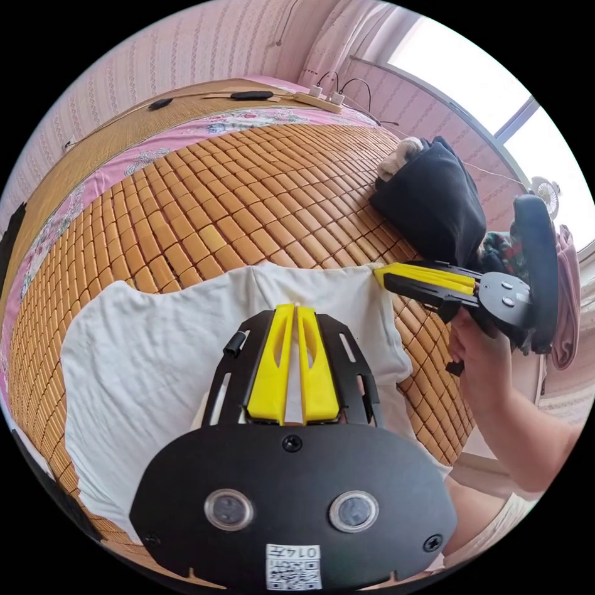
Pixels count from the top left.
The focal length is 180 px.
I want to know how far point 176,199 is from point 334,383. (in centimeters) Don't use digits.
thirty-six centimetres
What is the depth value of point 177,191? (in centimeters) Don't use digits.
twenty-five centimetres
Could you estimate how far point 176,199 is from the camera? (in centimeters) Don't use digits.
twenty-four centimetres
How much distance separates the camera from point 389,186? (in centimeters) Don't use digits.
twenty-seven centimetres
Compare the depth of point 150,222 and point 240,390; which is closer to the camera?
point 240,390
Could you estimate how far point 268,391 is from the camera? (in centimeters) Don't use digits.
seven centimetres
How far away does point 334,383 sit from the point where this was shot? (in centimeters) Don't use digits.
seven centimetres
